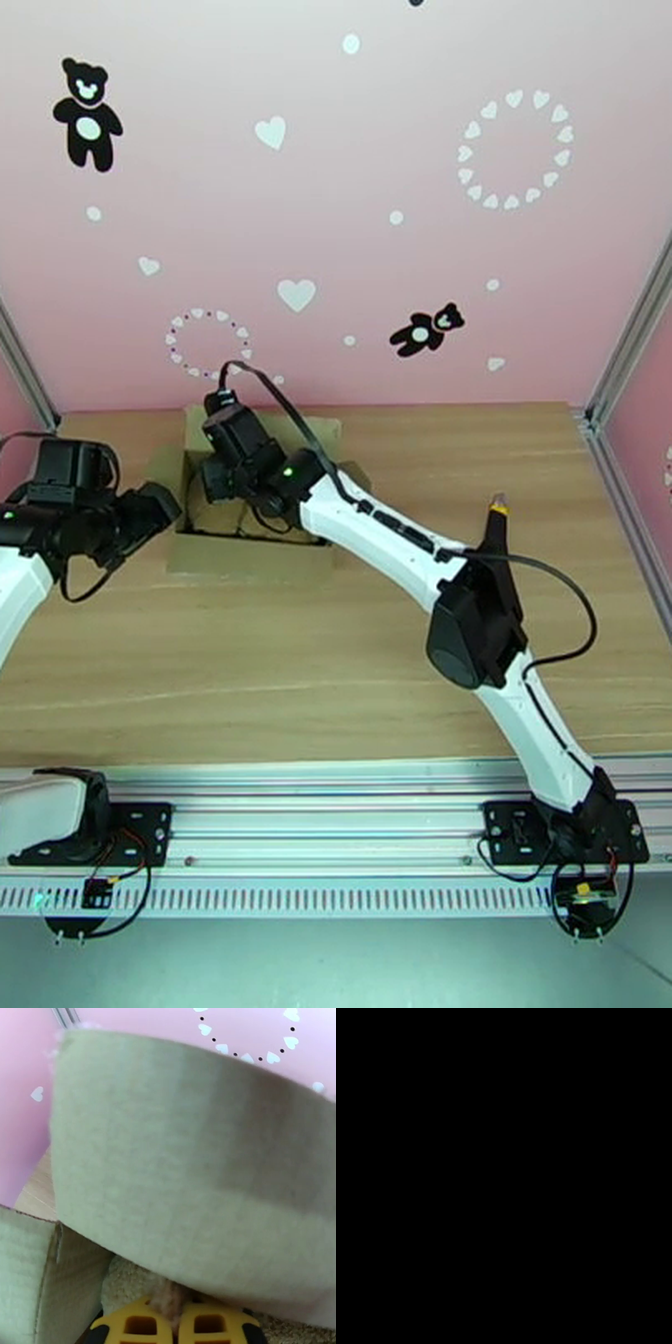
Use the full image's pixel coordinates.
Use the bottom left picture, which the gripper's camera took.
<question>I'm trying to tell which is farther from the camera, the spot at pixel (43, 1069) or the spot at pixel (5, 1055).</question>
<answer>The spot at pixel (43, 1069) is more distant.</answer>
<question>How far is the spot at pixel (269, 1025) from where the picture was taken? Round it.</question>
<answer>Roughly 26 cm from the viewpoint.</answer>
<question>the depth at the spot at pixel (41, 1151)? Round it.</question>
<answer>The spot at pixel (41, 1151) sits about 49 cm away.</answer>
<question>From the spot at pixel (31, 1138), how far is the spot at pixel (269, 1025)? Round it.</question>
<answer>About 52 cm.</answer>
